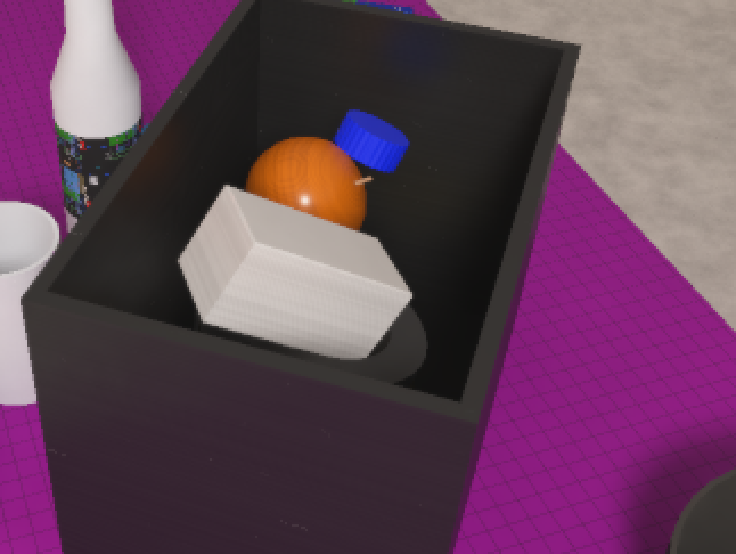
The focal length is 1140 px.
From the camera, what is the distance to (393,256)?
0.800 meters

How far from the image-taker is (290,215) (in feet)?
1.772

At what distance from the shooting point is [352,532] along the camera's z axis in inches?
20.55

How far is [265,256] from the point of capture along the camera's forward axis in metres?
0.500

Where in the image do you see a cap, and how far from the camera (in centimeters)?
[372, 140], 65.8 centimeters

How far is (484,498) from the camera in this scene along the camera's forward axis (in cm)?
70.1

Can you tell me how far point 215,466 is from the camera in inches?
20.43
